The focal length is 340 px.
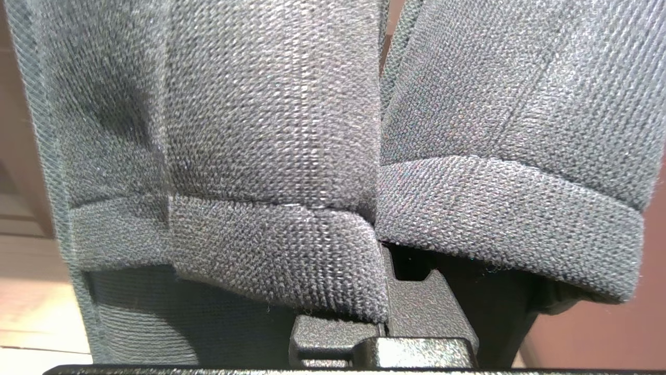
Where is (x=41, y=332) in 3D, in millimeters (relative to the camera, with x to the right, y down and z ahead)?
(-627, 306, 706)

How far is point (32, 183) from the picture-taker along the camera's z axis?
78.3 centimetres

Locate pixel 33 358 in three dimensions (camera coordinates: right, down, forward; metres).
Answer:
(-0.606, 0.342, 0.666)

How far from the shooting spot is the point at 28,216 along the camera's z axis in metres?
0.846

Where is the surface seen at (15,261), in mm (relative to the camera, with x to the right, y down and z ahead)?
(-797, 182, 825)

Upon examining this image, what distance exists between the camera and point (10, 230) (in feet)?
2.856

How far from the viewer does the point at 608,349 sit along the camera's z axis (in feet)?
1.863

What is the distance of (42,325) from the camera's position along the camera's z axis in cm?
71.7

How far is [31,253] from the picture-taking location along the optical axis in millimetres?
848

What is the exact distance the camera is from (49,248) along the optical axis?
33.97 inches

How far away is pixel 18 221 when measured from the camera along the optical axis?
84.9 centimetres

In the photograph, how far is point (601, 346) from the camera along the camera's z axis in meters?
0.582
